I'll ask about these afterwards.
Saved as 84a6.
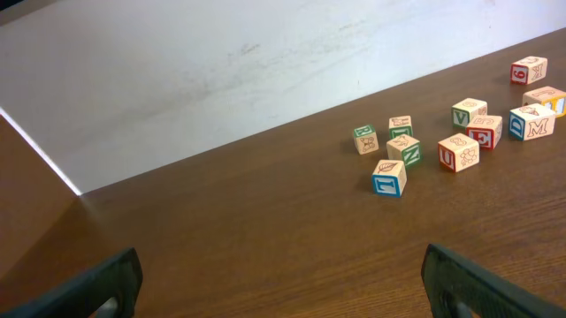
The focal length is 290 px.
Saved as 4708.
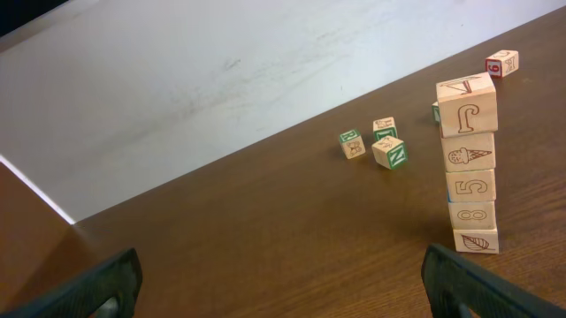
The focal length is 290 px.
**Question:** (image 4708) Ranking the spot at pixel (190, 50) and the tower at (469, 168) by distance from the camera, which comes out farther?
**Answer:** The spot at pixel (190, 50) lies farther out.

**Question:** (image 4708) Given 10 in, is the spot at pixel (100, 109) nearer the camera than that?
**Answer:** No

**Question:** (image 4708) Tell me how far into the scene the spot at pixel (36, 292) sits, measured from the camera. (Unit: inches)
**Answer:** 19.5 in.

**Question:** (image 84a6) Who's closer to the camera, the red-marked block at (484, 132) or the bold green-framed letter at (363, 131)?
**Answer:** Should be the red-marked block.

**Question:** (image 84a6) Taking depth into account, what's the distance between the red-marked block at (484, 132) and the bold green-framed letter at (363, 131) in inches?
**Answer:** I'd say 5.9 in.

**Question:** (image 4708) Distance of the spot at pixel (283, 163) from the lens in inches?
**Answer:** I'd estimate 20.3 in.

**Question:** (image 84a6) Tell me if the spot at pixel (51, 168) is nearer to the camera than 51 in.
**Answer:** Yes

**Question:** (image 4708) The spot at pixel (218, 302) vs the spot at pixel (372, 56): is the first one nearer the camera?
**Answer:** Yes

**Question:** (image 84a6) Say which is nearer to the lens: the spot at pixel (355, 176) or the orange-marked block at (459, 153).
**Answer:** Pretty sure it's the orange-marked block at (459, 153).

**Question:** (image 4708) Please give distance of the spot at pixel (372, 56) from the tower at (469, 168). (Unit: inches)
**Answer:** That's roughly 17.2 in.

